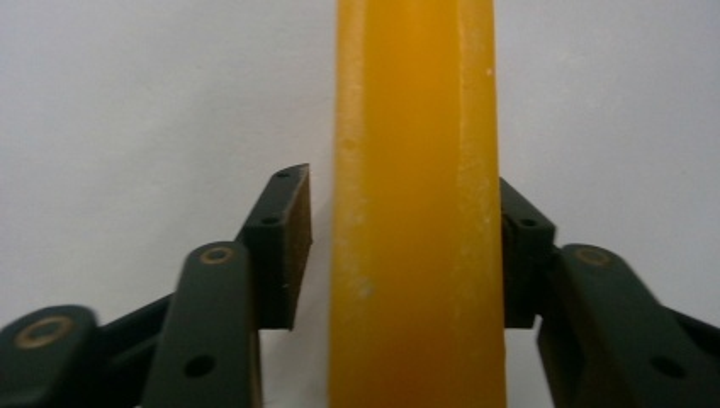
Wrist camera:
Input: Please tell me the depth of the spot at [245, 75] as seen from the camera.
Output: 13.7 cm
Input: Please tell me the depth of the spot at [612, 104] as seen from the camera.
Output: 13.8 cm
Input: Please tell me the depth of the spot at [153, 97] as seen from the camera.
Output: 13.6 cm
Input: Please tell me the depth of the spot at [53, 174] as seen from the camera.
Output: 13.1 cm
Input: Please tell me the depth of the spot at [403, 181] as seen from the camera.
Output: 7.4 cm
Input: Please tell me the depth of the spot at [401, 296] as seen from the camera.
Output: 7.0 cm
